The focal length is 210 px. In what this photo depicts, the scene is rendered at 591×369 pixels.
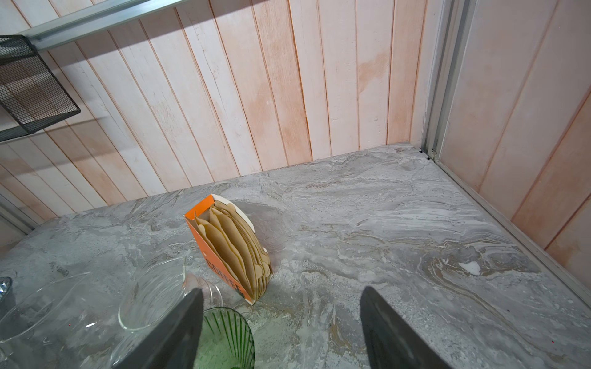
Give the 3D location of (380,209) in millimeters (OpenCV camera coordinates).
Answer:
(180, 49, 376)

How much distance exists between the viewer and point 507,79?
0.316 m

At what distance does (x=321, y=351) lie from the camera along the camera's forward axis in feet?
0.793

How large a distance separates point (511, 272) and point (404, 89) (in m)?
0.354

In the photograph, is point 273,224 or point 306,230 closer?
point 306,230

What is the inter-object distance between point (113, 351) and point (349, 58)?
61.9cm

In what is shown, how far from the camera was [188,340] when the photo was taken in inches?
2.64

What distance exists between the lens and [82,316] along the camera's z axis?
35.7 centimetres

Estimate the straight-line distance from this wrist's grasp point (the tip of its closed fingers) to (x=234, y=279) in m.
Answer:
0.215

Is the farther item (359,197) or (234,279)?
(359,197)

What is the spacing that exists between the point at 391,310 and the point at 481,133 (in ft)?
1.511

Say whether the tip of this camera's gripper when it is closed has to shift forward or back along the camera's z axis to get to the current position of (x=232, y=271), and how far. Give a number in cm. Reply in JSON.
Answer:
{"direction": "forward", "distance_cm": 18.9}

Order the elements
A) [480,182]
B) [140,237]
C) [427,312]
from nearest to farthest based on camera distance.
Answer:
[427,312] → [480,182] → [140,237]

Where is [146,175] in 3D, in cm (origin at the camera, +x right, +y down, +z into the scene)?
(-37.6, -1.5, 57.7)

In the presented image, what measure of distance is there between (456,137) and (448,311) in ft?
1.132

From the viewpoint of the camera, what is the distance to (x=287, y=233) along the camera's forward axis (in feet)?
1.259

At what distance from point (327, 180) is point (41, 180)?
0.798m

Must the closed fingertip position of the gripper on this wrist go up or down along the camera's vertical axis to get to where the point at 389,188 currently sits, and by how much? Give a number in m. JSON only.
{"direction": "up", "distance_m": 0.037}

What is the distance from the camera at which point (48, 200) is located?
62.6cm

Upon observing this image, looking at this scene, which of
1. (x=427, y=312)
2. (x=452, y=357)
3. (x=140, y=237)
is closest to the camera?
(x=452, y=357)

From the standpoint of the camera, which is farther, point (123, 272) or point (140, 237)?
point (140, 237)

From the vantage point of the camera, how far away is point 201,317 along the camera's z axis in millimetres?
78

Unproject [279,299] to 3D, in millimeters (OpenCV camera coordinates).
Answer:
(-4, 160, 296)

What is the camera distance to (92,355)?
0.304 m

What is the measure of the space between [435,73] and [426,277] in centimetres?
37.7

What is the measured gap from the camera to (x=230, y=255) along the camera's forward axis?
0.285m

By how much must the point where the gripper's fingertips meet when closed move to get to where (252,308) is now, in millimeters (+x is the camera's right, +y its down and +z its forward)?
(-41, 121, 201)
